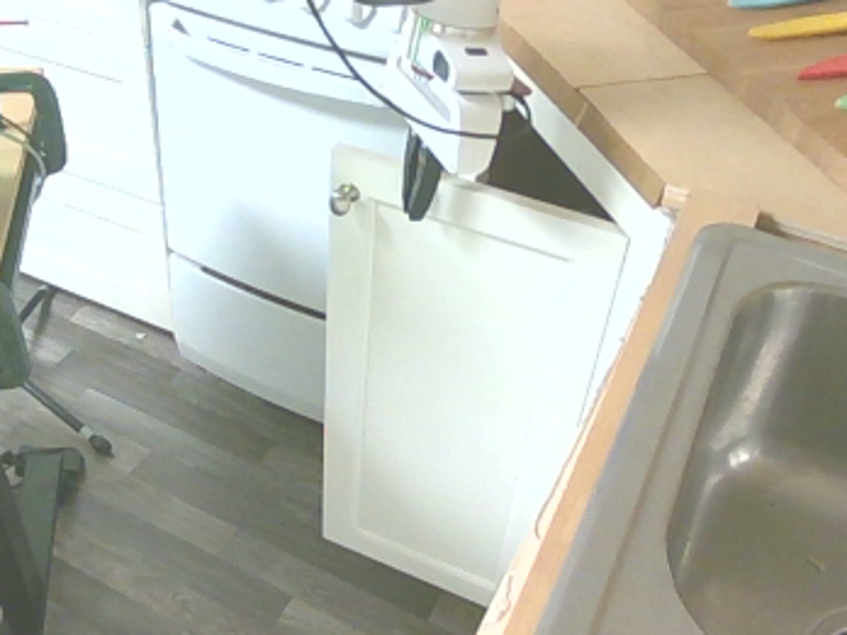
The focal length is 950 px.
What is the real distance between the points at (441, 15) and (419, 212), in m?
0.224
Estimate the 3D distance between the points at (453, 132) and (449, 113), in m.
0.032
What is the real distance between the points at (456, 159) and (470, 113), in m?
0.045
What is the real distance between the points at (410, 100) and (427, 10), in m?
0.119
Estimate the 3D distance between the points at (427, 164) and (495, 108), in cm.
11.9
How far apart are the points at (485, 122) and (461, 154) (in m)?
0.036
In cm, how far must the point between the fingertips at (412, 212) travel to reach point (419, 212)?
1.1
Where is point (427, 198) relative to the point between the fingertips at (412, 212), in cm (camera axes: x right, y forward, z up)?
1.4, -2.0, 1.4
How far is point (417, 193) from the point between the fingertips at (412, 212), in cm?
3.4
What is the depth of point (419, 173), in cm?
97.2
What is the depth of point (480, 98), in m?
0.865
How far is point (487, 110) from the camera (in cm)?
86.5
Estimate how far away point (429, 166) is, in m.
0.969
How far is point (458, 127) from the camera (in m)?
0.862
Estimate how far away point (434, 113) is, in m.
0.917
